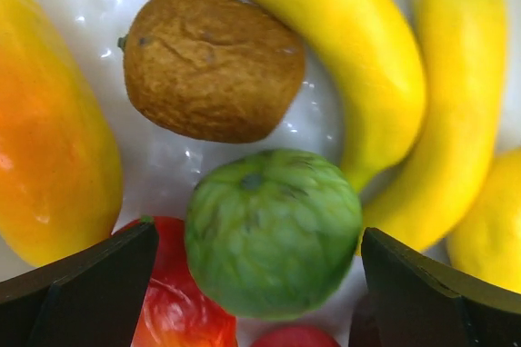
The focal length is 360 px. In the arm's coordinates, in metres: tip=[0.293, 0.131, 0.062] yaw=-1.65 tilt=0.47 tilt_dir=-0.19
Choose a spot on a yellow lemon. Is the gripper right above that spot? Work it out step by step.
Yellow lemon: at (514, 223)
Going straight down, the gripper lands at: (255, 236)
Offset right in the picture ≈ 0.111 m
Offset up in the picture ≈ 0.003 m
Picture right, in the arm's axes = (cos(yaw), sin(yaw)) = (cos(-1.65), sin(-1.65)) = (-0.079, -0.997)
Picture up, in the arm's axes = (-sin(yaw), cos(yaw)) = (0.997, -0.079)
Move = offset right × picture right + offset up × picture up = 0.111 × (-0.079, -0.997) + 0.003 × (0.997, -0.079) = (-0.006, -0.111) m
Target = tip + move = (0.293, 0.131) + (-0.006, -0.111) = (0.287, 0.020) m
Distance to move = √((-0.006)² + (-0.111)²) = 0.111 m
Lined up (within 0.02 m)? 0.111 ≥ 0.02, so no
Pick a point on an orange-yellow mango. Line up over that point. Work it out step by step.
Orange-yellow mango: at (41, 142)
Going straight down, the gripper lands at: (255, 236)
Offset right in the picture ≈ -0.074 m
Offset up in the picture ≈ 0.043 m
Picture right, in the arm's axes = (cos(yaw), sin(yaw)) = (cos(-1.65), sin(-1.65)) = (-0.079, -0.997)
Picture up, in the arm's axes = (-sin(yaw), cos(yaw)) = (0.997, -0.079)
Move = offset right × picture right + offset up × picture up = -0.074 × (-0.079, -0.997) + 0.043 × (0.997, -0.079) = (0.049, 0.070) m
Target = tip + move = (0.293, 0.131) + (0.049, 0.070) = (0.342, 0.201) m
Distance to move = √(0.049² + 0.070²) = 0.085 m
Lined up before the move (within 0.02 m)? 0.085 ≥ 0.02, so no
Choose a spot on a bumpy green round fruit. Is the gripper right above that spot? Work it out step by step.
Bumpy green round fruit: at (273, 232)
Going straight down, the gripper lands at: (255, 236)
Offset right in the picture ≈ 0.006 m
Offset up in the picture ≈ 0.017 m
Picture right, in the arm's axes = (cos(yaw), sin(yaw)) = (cos(-1.65), sin(-1.65)) = (-0.079, -0.997)
Picture up, in the arm's axes = (-sin(yaw), cos(yaw)) = (0.997, -0.079)
Move = offset right × picture right + offset up × picture up = 0.006 × (-0.079, -0.997) + 0.017 × (0.997, -0.079) = (0.016, -0.007) m
Target = tip + move = (0.293, 0.131) + (0.016, -0.007) = (0.309, 0.124) m
Distance to move = √(0.016² + (-0.007)²) = 0.017 m
Lined up (within 0.02 m)? 0.017 < 0.02, so yes
